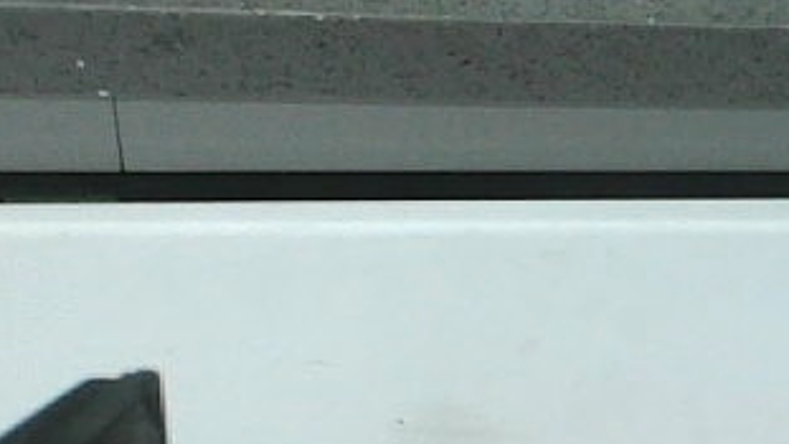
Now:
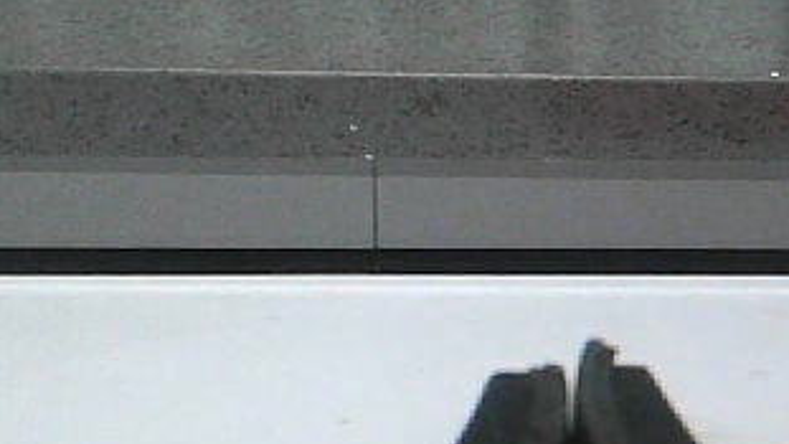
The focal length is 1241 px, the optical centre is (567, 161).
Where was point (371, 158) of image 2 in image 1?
[105, 94]
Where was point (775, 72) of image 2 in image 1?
[567, 9]
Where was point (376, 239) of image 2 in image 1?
[123, 162]
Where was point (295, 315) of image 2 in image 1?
[26, 270]
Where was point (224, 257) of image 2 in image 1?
out of view
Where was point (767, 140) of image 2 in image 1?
[555, 81]
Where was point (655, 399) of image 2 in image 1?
on the gripper
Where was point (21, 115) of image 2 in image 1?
out of view
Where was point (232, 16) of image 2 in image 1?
out of view
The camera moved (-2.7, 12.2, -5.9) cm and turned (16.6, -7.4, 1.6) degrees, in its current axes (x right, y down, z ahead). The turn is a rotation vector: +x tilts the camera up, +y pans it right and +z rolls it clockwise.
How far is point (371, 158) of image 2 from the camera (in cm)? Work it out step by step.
Same point in image 1: (105, 94)
Lens distortion: small
With the camera's turn undone = (105, 94) rotated by (-16.6, 7.4, -1.6) degrees = (274, 466)
Parallax in y = 466 − 158 = 308 px
Pixels from centre = 466 − 161 = 305 px
Depth = (focal length × move down − pixels from centre × move ahead) / parallax = (1241 × 12.2 − 305 × (-5.9)) / 308 = (15140.2 − (-1799.5)) / 308 = 16939.7 / 308 = 55.0 cm
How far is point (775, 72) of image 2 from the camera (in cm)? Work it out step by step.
Same point in image 1: (567, 9)
Lens distortion: small
With the camera's turn undone = (567, 9) rotated by (-16.6, 7.4, -1.6) degrees = (731, 370)
Parallax in y = 370 − 72 = 298 px
Pixels from centre = 370 − 161 = 209 px
Depth = (focal length × move down − pixels from centre × move ahead) / parallax = (1241 × 12.2 − 209 × (-5.9)) / 298 = (15140.2 − (-1233.1)) / 298 = 16373.3 / 298 = 54.9 cm
